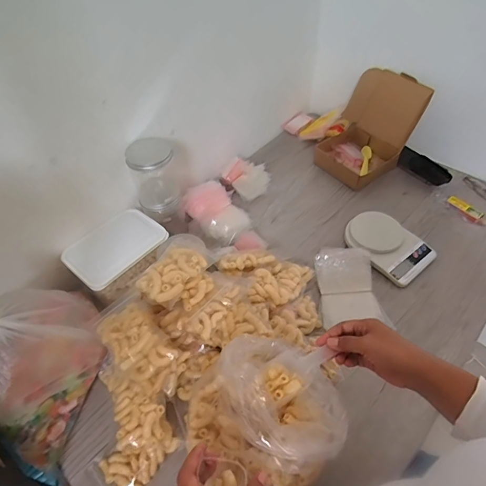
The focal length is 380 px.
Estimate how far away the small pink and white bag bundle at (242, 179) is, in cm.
96.8
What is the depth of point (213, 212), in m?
0.878
